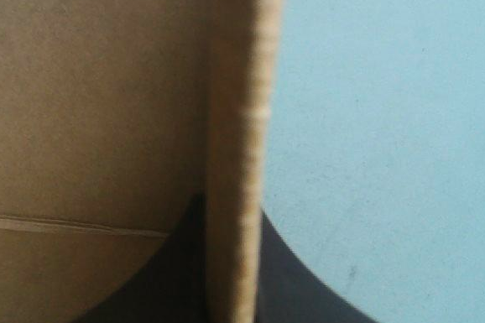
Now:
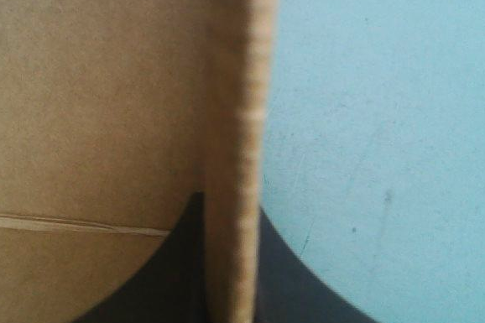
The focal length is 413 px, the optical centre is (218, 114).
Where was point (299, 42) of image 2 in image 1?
[294, 108]
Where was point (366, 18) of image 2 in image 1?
[356, 100]
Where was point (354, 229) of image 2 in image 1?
hidden
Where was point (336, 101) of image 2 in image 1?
[319, 170]
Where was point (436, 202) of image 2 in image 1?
[394, 284]
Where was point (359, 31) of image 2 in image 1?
[349, 110]
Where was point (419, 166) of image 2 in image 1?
[384, 247]
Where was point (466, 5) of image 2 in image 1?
[442, 106]
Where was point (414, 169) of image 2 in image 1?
[379, 249]
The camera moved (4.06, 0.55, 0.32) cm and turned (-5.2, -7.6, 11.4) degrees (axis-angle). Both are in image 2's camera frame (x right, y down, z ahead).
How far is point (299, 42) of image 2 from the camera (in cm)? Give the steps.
Match in image 1: (294, 108)
Lens distortion: small
With the camera's turn undone = (294, 108) rotated by (5.2, 7.6, -11.4) degrees = (346, 49)
Disparity in x = 346 - 299 = 47 px
Pixels from centre = 346 - 218 = 128 px
Depth = (focal length · move right - pixels from centre · move ahead) / disparity = (413 · 4.06 - 128 · 0.32) / 47 = (1676.78 - 40.96) / 47 = 1635.82 / 47 = 34.8 cm
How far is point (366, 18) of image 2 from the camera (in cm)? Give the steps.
Match in image 1: (356, 100)
Lens distortion: small
With the camera's turn undone = (356, 100) rotated by (5.2, 7.6, -11.4) degrees = (412, 26)
Disparity in x = 412 - 366 = 46 px
Pixels from centre = 412 - 218 = 194 px
Depth = (focal length · move right - pixels from centre · move ahead) / disparity = (413 · 4.06 - 194 · 0.32) / 46 = (1676.78 - 62.08) / 46 = 1614.7 / 46 = 35.1 cm
